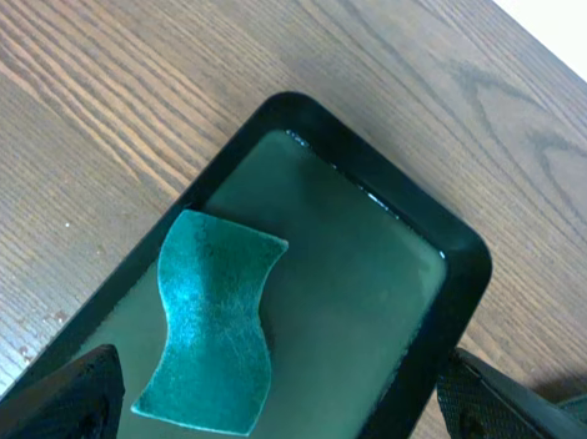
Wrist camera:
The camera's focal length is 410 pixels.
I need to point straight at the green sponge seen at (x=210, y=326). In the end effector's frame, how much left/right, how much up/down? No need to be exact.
Shift 4 cm to the left and 8 cm down.

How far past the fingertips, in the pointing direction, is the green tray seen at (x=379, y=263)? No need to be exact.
18 cm from the fingertips.

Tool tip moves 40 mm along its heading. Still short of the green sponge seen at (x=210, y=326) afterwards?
yep

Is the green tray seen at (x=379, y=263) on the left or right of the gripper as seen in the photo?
Right, that's it.

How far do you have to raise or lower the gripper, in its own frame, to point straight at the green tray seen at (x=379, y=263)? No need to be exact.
For the arm to point straight at the green tray seen at (x=379, y=263), its up/down shift in the end effector's frame is 8 cm down.

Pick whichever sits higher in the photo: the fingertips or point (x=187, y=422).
The fingertips are higher in the photo.

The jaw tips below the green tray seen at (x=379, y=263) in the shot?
Yep.

